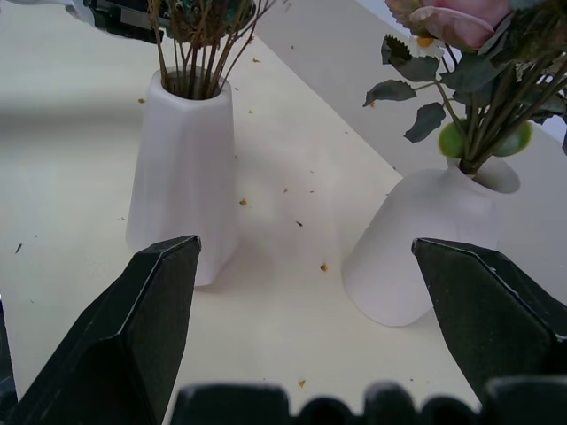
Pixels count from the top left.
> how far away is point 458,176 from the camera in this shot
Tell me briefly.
Looks like 200 mm.
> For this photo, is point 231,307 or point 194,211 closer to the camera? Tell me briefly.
Point 194,211 is closest.
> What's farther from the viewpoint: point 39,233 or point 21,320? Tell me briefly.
I'd go with point 39,233.
